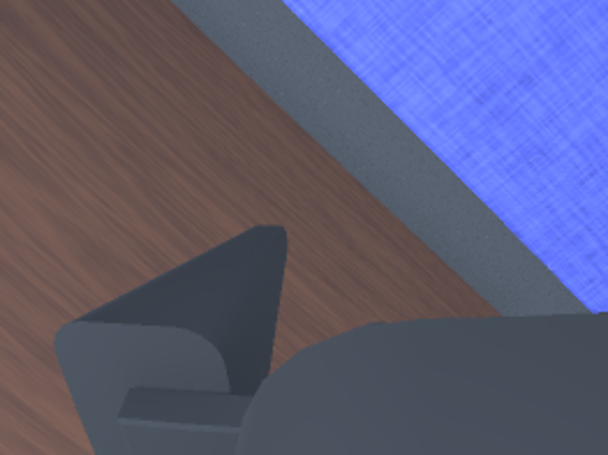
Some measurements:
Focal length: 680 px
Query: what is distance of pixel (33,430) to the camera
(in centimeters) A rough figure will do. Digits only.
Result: 43
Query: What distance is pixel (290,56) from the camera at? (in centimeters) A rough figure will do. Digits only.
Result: 104
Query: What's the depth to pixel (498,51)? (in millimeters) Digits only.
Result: 212
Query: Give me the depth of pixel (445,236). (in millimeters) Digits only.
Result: 1153
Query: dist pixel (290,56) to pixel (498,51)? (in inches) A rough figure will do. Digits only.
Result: 34
